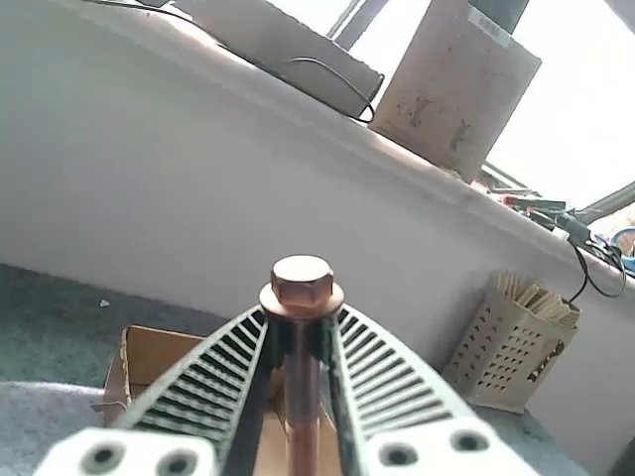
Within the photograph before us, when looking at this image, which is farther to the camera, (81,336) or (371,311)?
(371,311)

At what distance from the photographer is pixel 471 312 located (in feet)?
2.220

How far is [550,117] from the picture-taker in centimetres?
105.4

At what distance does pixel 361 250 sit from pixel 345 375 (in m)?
0.466

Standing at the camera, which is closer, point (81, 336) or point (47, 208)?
point (81, 336)

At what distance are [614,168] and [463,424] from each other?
4.426ft

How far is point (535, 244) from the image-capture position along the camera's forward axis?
637 millimetres

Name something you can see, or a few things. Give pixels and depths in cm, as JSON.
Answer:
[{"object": "bolt", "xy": [300, 298], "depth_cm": 11.8}, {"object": "woven basket", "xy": [511, 342], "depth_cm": 61.9}]

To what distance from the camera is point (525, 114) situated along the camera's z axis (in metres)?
1.033

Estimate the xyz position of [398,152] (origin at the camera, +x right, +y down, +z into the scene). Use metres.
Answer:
(0.089, -0.094, 0.492)

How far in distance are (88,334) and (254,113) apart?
25.2 centimetres

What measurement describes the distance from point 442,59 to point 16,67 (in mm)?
430

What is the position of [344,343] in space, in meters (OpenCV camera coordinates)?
(0.007, 0.026, 0.108)

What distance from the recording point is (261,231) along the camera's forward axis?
19.79 inches

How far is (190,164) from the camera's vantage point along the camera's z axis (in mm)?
444

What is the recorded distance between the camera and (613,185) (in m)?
1.204

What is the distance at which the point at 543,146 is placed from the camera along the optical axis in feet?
3.566

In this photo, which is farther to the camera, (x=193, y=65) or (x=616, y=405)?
(x=616, y=405)
